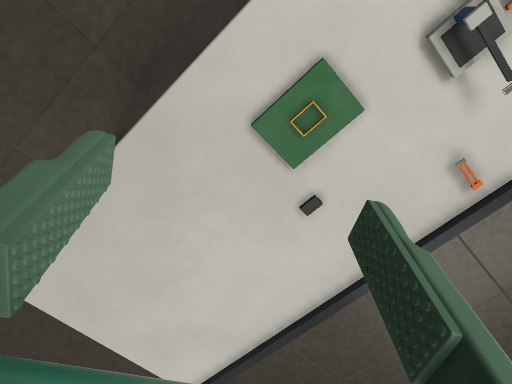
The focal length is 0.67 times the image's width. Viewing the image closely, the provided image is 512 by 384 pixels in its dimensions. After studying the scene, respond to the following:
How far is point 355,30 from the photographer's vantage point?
61.4 centimetres

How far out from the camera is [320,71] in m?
0.631

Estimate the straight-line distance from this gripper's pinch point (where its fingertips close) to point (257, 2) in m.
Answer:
0.547

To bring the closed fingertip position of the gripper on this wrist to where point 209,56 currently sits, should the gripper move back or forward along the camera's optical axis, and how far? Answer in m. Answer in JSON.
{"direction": "forward", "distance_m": 0.481}

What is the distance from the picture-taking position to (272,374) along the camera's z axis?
92.35 inches

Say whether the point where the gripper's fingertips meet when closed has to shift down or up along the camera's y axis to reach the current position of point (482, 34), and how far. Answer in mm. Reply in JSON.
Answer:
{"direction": "up", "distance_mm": 253}

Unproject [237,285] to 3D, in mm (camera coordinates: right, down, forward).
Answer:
(-47, 237, 885)

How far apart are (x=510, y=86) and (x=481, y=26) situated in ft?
0.405

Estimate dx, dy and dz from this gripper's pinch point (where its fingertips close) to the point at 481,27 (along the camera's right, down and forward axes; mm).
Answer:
(365, -262, 410)

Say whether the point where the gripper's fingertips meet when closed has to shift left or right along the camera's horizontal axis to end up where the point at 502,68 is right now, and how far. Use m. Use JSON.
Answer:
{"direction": "right", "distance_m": 0.420}

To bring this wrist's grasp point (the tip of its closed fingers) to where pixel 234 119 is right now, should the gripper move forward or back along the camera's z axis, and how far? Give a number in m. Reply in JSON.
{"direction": "forward", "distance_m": 0.537}

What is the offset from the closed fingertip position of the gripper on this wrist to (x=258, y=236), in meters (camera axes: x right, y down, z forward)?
(0.012, 0.104, 0.669)

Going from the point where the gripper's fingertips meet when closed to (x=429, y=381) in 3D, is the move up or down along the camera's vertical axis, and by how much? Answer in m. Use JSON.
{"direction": "down", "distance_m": 0.052}

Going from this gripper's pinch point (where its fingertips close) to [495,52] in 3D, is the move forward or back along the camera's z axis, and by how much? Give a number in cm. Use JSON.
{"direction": "forward", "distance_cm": 42.8}

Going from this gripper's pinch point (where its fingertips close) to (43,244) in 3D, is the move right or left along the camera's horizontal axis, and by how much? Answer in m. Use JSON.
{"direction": "left", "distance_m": 0.049}

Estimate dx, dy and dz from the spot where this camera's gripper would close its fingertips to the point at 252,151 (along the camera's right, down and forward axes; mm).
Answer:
(-1, -83, 569)

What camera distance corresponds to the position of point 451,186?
2.513 feet

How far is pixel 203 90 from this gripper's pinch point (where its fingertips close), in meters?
0.552
